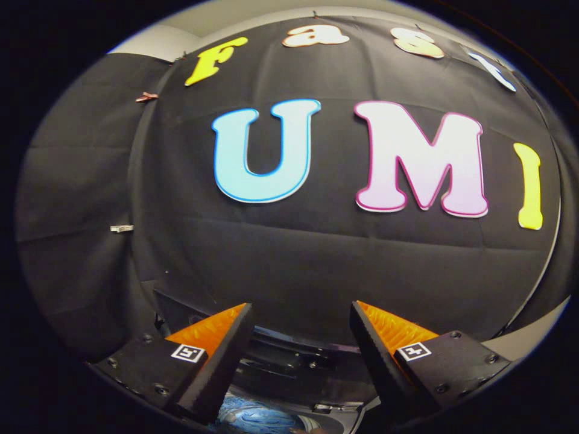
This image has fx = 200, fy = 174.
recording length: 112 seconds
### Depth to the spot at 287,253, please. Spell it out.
Five hundred millimetres.

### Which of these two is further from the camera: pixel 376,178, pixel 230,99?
Pixel 230,99.

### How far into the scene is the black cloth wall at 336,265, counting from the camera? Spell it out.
Four hundred fifty-six millimetres.

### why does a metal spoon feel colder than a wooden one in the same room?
metal conducts heat away from your hand faster than wood does.

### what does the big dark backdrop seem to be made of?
some kind of fabric

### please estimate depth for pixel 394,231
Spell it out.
Four hundred millimetres.

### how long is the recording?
112 seconds

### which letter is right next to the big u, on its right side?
the big m is just to the right of the u.

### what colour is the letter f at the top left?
the f is yellow.

